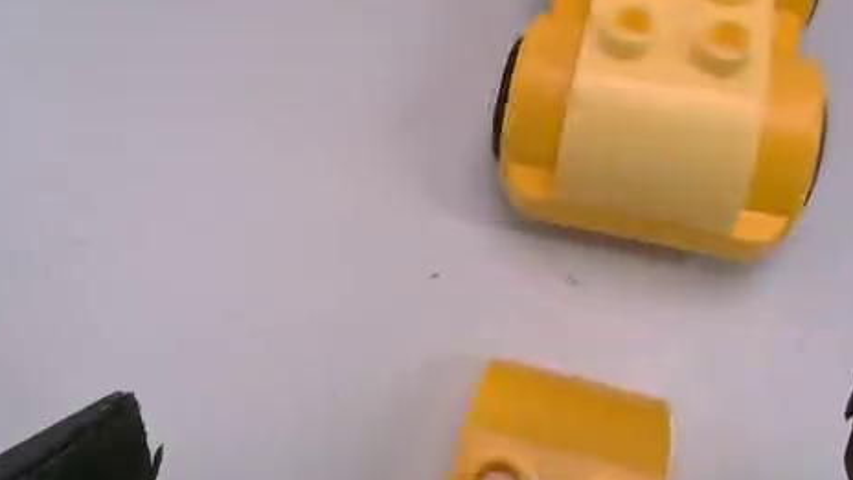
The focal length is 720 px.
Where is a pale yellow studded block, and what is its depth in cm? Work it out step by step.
Location: (660, 129)
Edge pixels: (591, 9), (773, 45)
Size in the image = sqrt((773 - 591)**2 + (45 - 9)**2) = 186 px
Actual size ~ 3.2 cm
Distance from the camera = focal length * actual size / size in the image = 720 * 3.2 / 186 = 12.4 cm
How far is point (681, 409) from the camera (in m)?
0.131
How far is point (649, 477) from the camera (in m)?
0.105
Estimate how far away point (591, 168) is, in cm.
12.5
